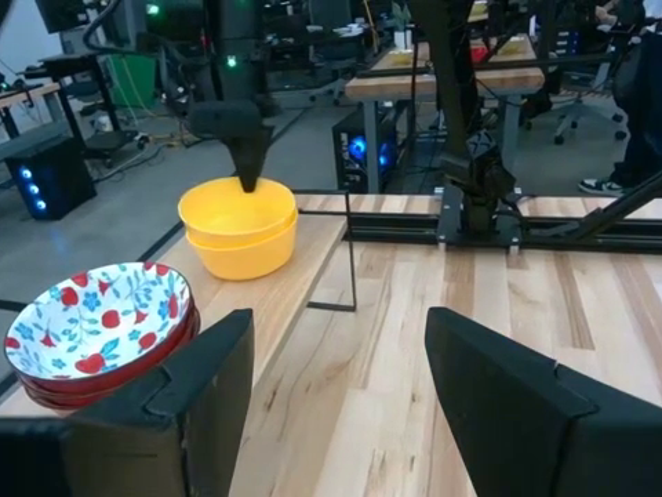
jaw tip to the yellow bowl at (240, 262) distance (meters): 0.336
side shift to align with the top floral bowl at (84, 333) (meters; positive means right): -0.177
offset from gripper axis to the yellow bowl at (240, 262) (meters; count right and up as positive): [-0.073, -0.103]
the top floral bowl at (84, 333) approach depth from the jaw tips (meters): 0.199
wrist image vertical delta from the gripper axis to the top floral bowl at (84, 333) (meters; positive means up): -0.117
